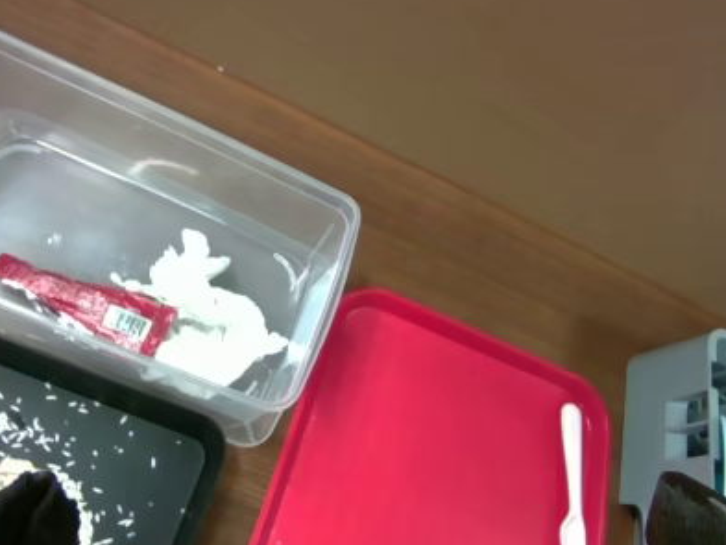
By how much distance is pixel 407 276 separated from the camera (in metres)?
0.589

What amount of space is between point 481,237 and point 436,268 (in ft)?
0.242

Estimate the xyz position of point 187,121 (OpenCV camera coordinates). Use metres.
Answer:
(-0.134, -0.115, 0.460)

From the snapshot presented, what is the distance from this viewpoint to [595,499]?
1.779ft

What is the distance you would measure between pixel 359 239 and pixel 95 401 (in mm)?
277

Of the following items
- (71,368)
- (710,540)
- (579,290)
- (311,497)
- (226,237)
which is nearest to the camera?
(710,540)

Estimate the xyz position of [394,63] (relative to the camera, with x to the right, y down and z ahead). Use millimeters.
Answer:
(29, -195, 565)

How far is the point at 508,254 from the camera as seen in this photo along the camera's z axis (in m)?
0.648

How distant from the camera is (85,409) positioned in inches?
17.18

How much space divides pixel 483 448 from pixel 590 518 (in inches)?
4.65

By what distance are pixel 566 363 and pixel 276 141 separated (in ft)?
1.216

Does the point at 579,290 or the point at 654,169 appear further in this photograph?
the point at 579,290

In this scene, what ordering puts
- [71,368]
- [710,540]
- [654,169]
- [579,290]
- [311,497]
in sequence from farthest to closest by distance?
[579,290], [654,169], [311,497], [71,368], [710,540]

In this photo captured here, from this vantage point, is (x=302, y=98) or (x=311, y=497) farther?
(x=302, y=98)

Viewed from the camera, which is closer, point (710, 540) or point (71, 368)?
point (710, 540)

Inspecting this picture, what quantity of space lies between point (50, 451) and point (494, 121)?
47.5 centimetres

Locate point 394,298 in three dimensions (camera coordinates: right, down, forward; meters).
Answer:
(0.029, 0.024, 0.555)

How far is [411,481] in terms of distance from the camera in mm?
498

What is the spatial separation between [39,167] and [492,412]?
17.82 inches

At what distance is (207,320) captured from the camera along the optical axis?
1.544 feet

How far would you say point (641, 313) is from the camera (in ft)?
2.229

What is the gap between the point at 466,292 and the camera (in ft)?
1.989

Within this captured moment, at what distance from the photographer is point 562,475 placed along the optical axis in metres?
0.549
